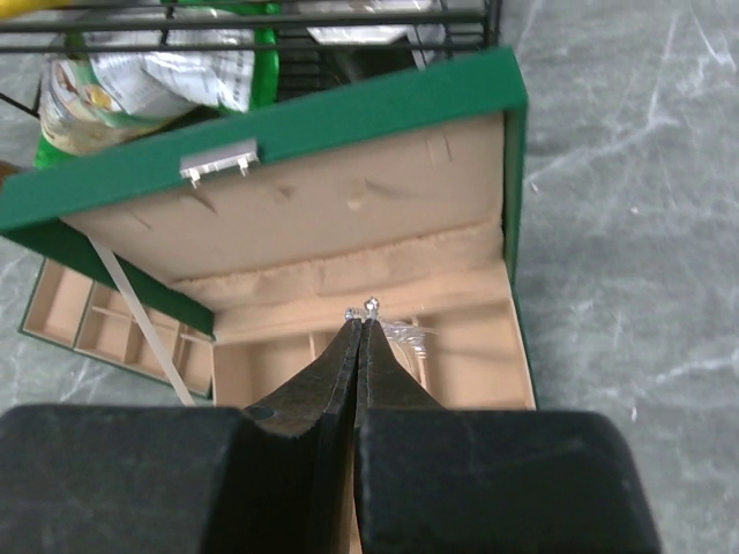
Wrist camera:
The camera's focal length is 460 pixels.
Find the depth of the raised lid near 288,215. Round it. Tell me briefly.
Seen from the camera, the raised lid near 288,215 lies at a depth of 24 cm.
Where along the depth axis is point 105,231, counting from the camera? Round it. Tell me briefly.
Measured from the camera, point 105,231 is 24 cm away.
What's the depth of point 313,392 in this frame? Round it. Tell me briefly.
The estimated depth of point 313,392 from the camera is 9 cm.
